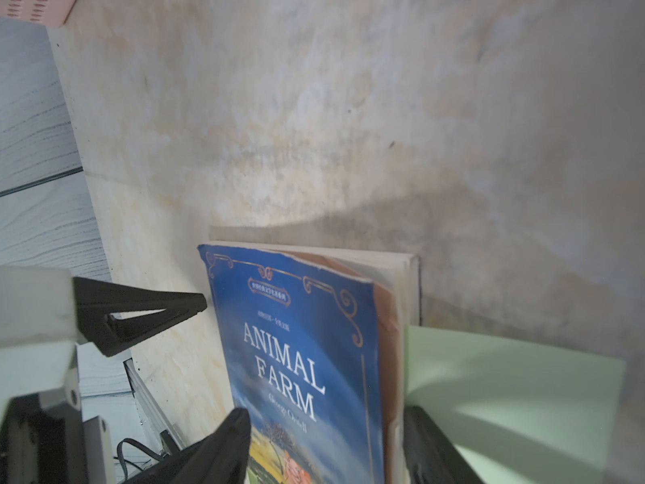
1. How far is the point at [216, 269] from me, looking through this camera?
158 mm or so.
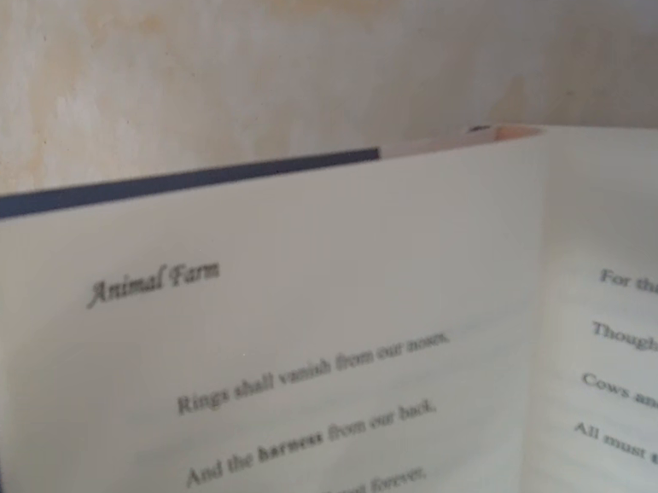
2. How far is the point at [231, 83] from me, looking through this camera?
222 mm or so.
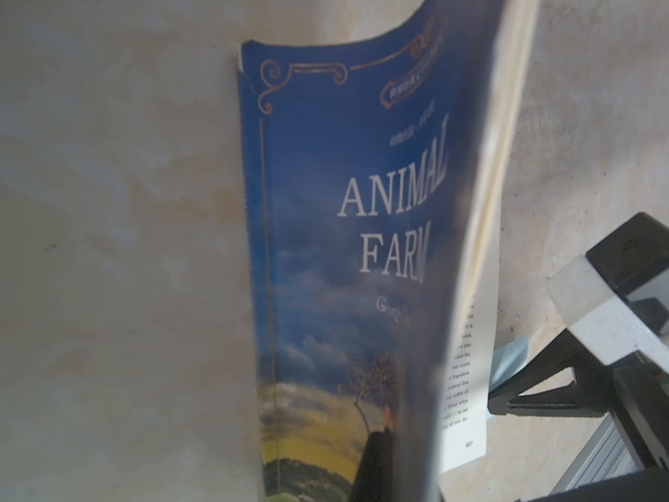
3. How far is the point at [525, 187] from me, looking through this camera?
198 mm or so.
